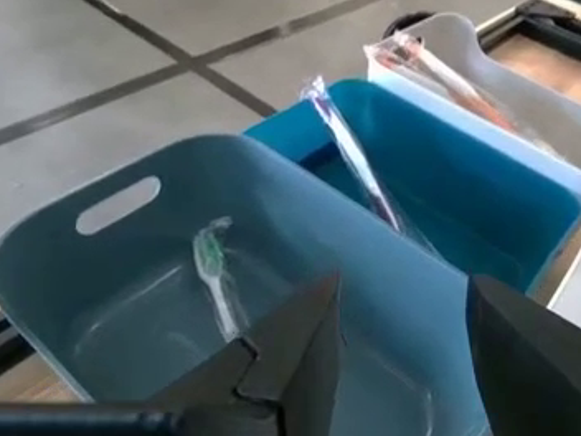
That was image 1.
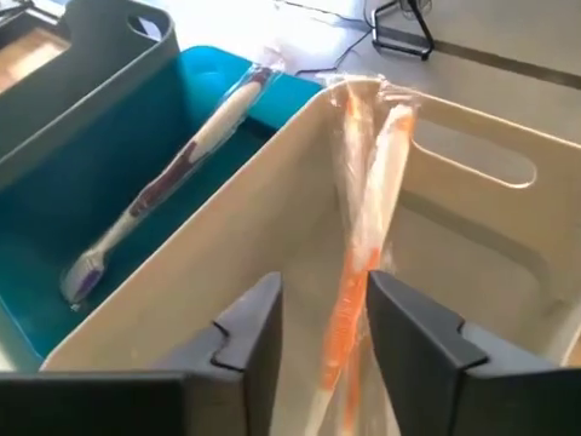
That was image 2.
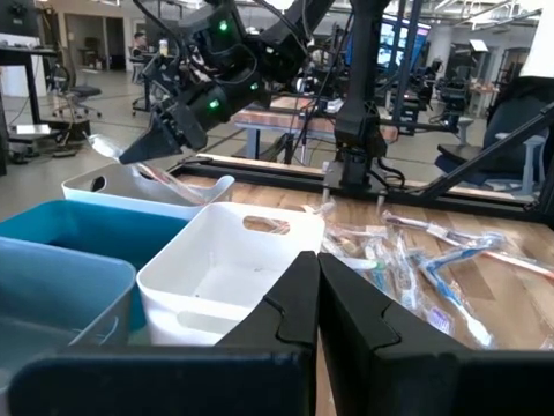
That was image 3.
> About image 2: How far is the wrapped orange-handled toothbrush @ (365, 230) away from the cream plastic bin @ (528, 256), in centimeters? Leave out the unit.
9.2
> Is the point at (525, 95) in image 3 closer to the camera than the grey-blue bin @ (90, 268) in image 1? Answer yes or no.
No.
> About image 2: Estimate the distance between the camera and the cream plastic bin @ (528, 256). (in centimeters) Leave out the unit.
18.8
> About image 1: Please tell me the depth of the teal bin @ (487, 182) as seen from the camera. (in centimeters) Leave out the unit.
34.6
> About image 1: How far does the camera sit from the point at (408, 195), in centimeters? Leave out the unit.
39.6
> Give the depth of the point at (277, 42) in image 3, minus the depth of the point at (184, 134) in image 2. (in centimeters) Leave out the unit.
20.1
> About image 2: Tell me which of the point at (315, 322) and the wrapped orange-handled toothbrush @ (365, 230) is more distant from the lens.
point at (315, 322)
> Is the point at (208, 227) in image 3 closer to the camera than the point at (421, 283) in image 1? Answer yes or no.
No.
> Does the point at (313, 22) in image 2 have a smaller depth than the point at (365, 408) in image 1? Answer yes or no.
No.
